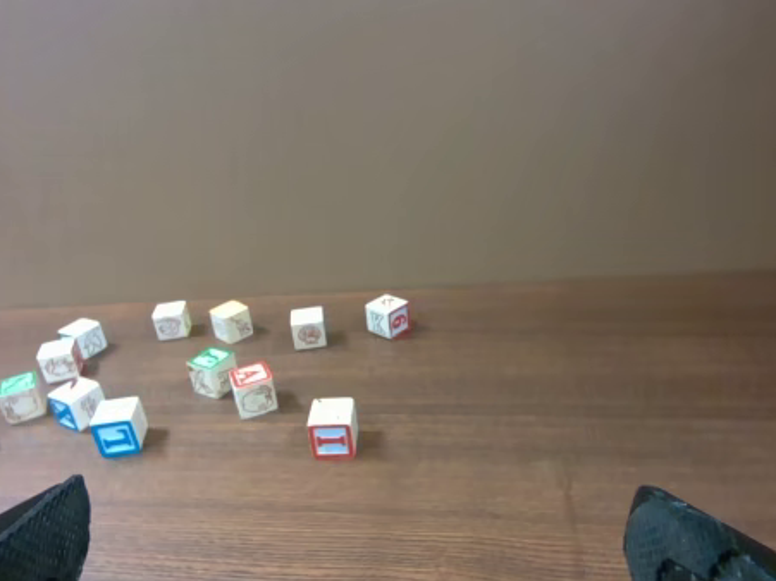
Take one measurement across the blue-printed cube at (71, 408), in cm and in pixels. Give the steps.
Physical span ≈ 4.1 cm
Opposite edges: (54, 417), (102, 393)
Apparent span = √((102 − 54)² + (417 − 393)²) = 54 px
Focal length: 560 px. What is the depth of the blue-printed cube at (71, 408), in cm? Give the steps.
Distance from the camera = focal length × physical span / apparent span = 560 × 4.1 / 54 = 42.5 cm
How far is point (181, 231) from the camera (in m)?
0.632
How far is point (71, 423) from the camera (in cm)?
44.3
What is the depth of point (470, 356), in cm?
48.6
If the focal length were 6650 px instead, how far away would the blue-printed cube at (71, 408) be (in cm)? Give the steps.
Distance from the camera = focal length × physical span / apparent span = 6650 × 4.1 / 54 = 504.9 cm
